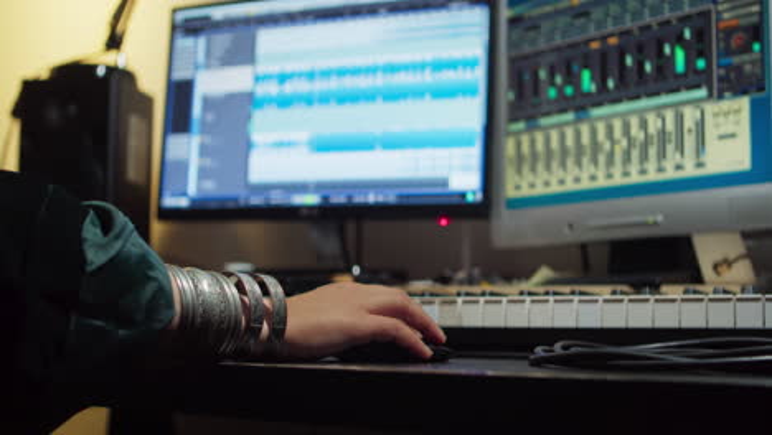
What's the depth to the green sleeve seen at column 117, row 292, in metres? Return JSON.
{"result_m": 1.002}
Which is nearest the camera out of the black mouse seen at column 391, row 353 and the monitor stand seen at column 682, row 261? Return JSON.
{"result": "black mouse"}
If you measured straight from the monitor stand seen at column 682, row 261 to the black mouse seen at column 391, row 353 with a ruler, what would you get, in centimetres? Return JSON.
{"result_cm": 64.8}
